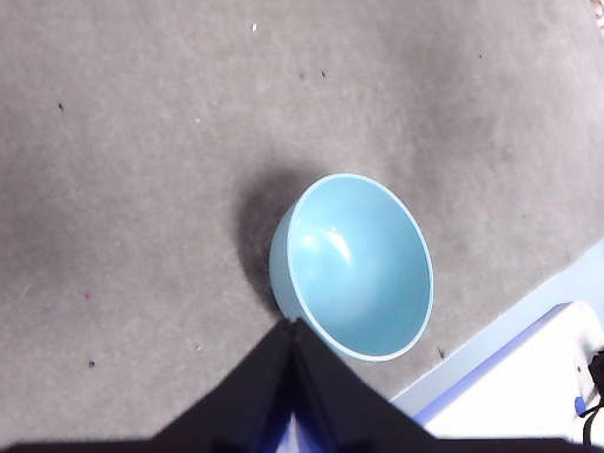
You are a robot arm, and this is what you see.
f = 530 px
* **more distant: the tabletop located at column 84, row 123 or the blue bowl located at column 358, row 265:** the blue bowl
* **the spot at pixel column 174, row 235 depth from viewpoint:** 32.4 cm
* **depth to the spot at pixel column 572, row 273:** 58.6 cm
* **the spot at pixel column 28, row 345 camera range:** 26.2 cm
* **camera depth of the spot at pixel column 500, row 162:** 56.0 cm
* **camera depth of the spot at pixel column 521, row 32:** 66.7 cm
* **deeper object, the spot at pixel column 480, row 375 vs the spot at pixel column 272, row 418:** the spot at pixel column 480, row 375
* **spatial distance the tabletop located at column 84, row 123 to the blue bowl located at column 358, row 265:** 20.6 cm
